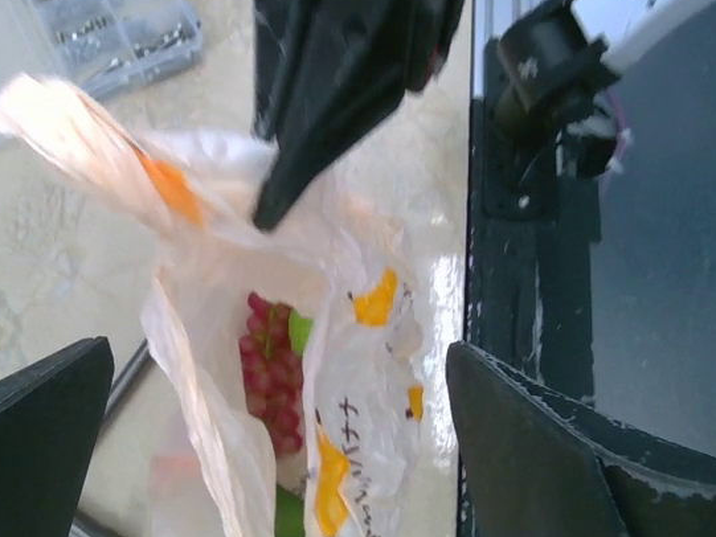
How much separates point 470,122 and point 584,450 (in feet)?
1.747

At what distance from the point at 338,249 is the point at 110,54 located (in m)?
0.424

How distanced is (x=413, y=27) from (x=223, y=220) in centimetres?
9.2

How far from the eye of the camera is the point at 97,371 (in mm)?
130

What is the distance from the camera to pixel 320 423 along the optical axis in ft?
0.844

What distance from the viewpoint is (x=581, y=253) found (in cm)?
54.5

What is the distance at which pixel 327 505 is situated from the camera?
0.818 ft

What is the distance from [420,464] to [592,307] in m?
0.210

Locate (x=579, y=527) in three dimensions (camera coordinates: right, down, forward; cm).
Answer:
(3.0, 3.5, 8.0)

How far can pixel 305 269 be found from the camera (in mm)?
236

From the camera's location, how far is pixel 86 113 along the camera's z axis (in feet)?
0.499

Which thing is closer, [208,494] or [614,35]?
[614,35]

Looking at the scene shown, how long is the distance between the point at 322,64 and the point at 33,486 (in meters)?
0.143

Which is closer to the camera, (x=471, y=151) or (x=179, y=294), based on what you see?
(x=179, y=294)

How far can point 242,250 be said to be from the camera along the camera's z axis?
0.213 metres

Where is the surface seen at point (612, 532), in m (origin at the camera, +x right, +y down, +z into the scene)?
(0.031, 0.032, 0.072)

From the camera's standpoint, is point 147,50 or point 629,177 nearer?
point 147,50

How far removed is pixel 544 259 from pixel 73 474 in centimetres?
48.3

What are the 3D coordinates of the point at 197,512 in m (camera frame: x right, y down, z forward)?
(-0.128, 0.194, 0.442)

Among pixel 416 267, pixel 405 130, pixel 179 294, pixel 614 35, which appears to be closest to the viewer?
pixel 179 294

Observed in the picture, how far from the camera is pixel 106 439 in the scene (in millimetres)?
447

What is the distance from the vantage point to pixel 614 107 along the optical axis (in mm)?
596

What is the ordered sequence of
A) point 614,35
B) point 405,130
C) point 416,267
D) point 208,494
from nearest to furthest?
point 614,35
point 208,494
point 416,267
point 405,130
